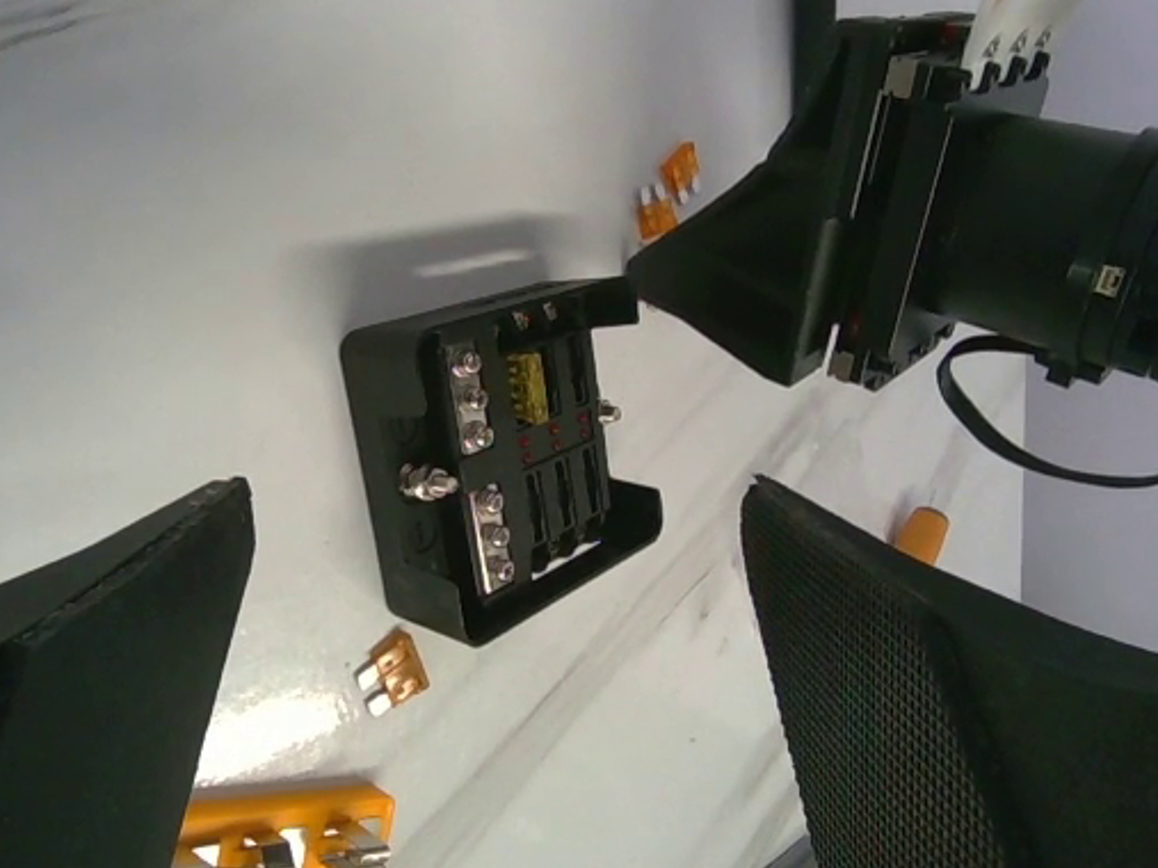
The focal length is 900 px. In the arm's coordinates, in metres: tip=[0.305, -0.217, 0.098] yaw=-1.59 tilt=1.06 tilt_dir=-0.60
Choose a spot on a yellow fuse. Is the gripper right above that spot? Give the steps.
Yellow fuse: pixel (528, 373)
Where the gripper would land: (207, 443)
Gap right in the image ≈ 0.077 m
Gap up in the image ≈ 0.015 m
Image right, in the arm's axes = (cos(yaw), sin(yaw)) = (cos(-1.59), sin(-1.59)) = (-0.019, -1.000)
Image up, in the arm's axes = (-sin(yaw), cos(yaw)) = (1.000, -0.019)
Move = gap right × image right + gap up × image up = 0.077 × (-0.019, -1.000) + 0.015 × (1.000, -0.019) = (0.014, -0.077) m
Goal = tip + move = (0.305, -0.217) + (0.014, -0.077) = (0.319, -0.294) m
Length of the move = √(0.014² + (-0.077)²) = 0.078 m
Lined up (within 0.02 m)? 0.078 ≥ 0.02, so no
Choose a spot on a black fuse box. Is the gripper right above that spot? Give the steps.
Black fuse box: pixel (499, 505)
Where the gripper would land: (207, 443)
Gap right in the image ≈ 0.069 m
Gap up in the image ≈ -0.021 m
Image right, in the arm's axes = (cos(yaw), sin(yaw)) = (cos(-1.59), sin(-1.59)) = (-0.019, -1.000)
Image up, in the arm's axes = (-sin(yaw), cos(yaw)) = (1.000, -0.019)
Move = gap right × image right + gap up × image up = 0.069 × (-0.019, -1.000) + (-0.021) × (1.000, -0.019) = (-0.022, -0.069) m
Goal = tip + move = (0.305, -0.217) + (-0.022, -0.069) = (0.283, -0.286) m
Length of the move = √((-0.022)² + (-0.069)²) = 0.072 m
Lined up (within 0.02 m)? 0.072 ≥ 0.02, so no
